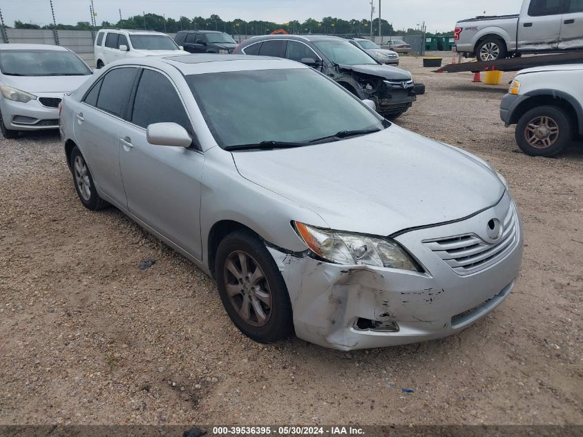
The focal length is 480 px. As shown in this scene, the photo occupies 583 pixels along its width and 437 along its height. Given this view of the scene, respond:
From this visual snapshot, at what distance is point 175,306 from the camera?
135 inches

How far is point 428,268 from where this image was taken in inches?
93.7

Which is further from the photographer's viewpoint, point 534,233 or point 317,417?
point 534,233

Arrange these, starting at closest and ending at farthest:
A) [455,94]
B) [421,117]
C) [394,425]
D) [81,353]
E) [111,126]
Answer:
[394,425]
[81,353]
[111,126]
[421,117]
[455,94]

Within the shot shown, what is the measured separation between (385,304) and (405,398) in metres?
0.56

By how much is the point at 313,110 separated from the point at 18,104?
6.70 meters

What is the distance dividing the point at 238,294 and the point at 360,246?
0.98 meters

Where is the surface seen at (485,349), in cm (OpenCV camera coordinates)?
(117, 79, 290)

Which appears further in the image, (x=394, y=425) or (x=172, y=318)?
(x=172, y=318)

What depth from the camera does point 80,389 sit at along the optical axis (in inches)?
104

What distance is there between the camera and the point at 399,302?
7.87 ft

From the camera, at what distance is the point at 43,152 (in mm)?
7839

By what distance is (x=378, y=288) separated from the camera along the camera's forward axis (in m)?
2.38

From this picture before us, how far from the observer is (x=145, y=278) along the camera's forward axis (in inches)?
151

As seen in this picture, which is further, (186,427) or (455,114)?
(455,114)

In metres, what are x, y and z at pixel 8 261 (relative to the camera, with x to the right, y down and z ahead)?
(-2.43, 0.37, 4.13)

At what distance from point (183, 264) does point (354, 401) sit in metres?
2.04

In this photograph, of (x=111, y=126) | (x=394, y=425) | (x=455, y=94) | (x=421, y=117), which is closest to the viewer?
(x=394, y=425)

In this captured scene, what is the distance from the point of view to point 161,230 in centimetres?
368

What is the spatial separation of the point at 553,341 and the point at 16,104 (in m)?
8.62

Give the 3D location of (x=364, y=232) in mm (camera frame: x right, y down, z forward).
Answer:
(363, 72, 2390)

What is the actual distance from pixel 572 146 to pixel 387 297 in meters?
6.78

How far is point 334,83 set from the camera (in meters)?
4.23
